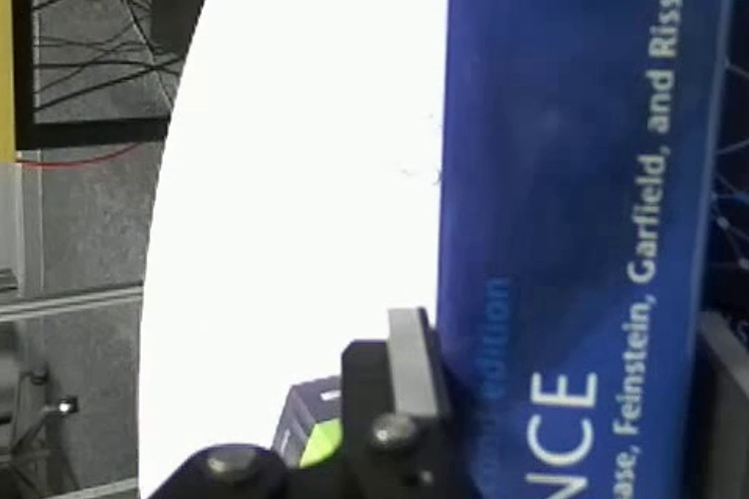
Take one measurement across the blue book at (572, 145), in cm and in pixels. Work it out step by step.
True size ≈ 3.4 cm
Endpoints: (444, 140), (714, 152)
Size in the image = √((714 - 444)² + (152 - 140)²) = 270 px
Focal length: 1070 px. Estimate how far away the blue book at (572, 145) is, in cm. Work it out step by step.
Distance from the camera = focal length · true size / size in the image = 1070 · 3.4 / 270 = 13.5 cm
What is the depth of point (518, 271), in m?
0.140
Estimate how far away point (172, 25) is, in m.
1.516
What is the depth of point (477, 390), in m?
0.144
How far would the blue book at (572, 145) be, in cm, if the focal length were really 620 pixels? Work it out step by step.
Distance from the camera = focal length · true size / size in the image = 620 · 3.4 / 270 = 7.8 cm
